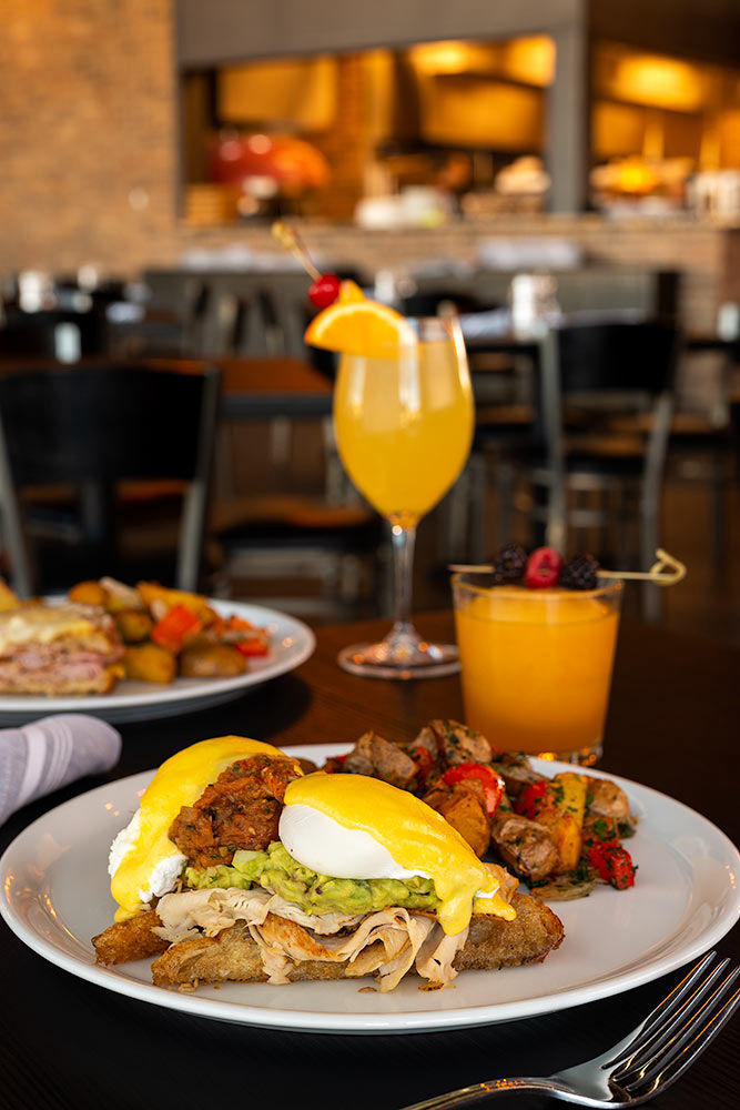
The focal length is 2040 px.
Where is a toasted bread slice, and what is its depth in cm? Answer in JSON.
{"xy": [472, 957], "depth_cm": 68.4}
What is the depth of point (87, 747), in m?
0.89
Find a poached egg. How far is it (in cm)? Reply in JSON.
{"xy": [386, 843], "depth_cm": 66.8}
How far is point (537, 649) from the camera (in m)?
0.97
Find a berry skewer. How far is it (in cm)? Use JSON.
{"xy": [568, 573], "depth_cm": 96.2}
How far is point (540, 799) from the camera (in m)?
0.79
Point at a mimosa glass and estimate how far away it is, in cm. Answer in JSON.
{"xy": [404, 467], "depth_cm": 120.7}
